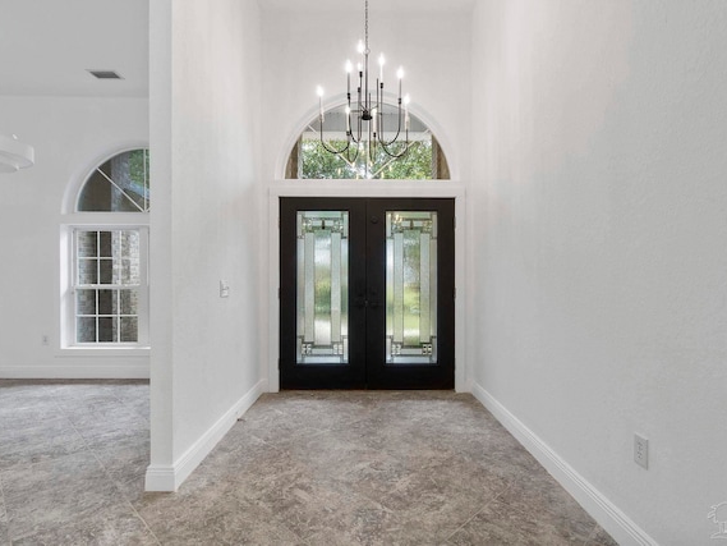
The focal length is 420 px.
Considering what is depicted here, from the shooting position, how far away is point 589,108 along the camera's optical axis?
2.13m

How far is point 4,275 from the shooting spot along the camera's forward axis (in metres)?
5.06

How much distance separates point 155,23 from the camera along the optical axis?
7.61ft

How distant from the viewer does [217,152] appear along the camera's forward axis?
10.1 feet

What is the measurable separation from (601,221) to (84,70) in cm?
520

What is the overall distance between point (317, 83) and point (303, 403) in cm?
318

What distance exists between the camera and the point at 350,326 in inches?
171

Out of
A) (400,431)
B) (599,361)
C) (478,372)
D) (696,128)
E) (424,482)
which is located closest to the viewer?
(696,128)

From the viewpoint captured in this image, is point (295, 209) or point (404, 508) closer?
point (404, 508)

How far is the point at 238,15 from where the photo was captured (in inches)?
139

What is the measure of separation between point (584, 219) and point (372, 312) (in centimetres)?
250

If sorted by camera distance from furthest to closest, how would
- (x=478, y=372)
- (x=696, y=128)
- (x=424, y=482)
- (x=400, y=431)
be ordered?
(x=478, y=372)
(x=400, y=431)
(x=424, y=482)
(x=696, y=128)

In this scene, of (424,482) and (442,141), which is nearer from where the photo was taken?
(424,482)

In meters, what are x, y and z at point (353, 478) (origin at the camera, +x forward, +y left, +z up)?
(2.49, 0.06, -1.23)

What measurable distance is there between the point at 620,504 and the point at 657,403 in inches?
22.9

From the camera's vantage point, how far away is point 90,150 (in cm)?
512

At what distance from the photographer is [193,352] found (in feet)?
8.71

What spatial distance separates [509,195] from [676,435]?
6.88 ft

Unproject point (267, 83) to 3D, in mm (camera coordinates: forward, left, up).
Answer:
(4287, 976, 1931)

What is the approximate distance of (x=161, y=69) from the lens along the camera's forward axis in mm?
2320

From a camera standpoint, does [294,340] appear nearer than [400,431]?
No

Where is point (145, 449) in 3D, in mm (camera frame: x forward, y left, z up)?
(2990, 1546, -1248)

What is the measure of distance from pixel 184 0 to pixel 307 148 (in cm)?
205
